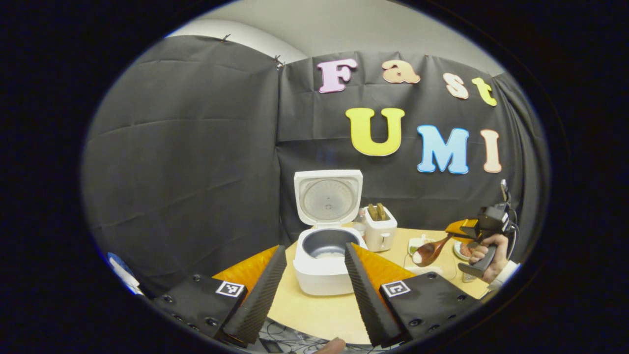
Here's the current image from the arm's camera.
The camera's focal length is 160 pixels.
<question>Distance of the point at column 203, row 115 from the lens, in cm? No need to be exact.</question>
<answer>61 centimeters</answer>
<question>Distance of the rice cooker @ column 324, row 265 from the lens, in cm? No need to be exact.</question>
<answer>38 centimeters</answer>
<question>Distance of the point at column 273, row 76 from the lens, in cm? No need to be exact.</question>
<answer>106 centimeters</answer>
